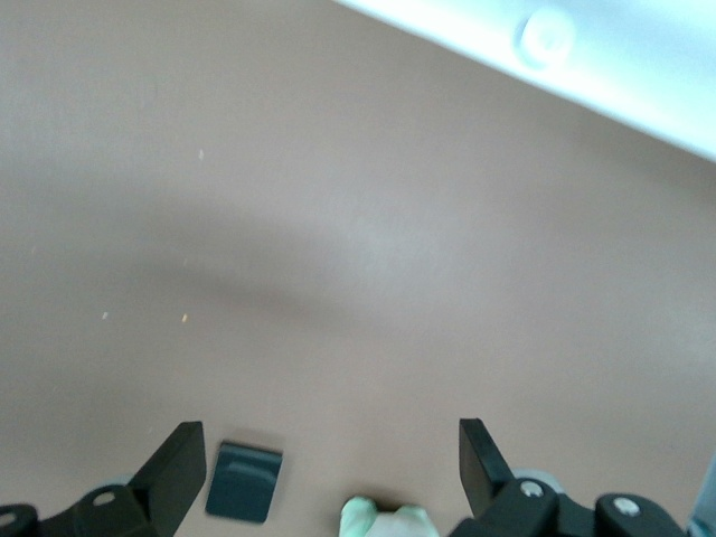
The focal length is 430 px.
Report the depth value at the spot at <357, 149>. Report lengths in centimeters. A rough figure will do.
Around 47 centimeters.
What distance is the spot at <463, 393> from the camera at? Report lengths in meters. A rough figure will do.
Around 0.51 meters.
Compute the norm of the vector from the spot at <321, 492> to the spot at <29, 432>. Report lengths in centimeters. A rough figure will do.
Around 33 centimeters.
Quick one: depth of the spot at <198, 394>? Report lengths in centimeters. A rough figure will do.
Around 48 centimeters.
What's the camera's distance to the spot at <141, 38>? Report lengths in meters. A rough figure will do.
Around 0.44 meters.
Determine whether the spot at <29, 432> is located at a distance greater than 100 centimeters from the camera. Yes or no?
No.
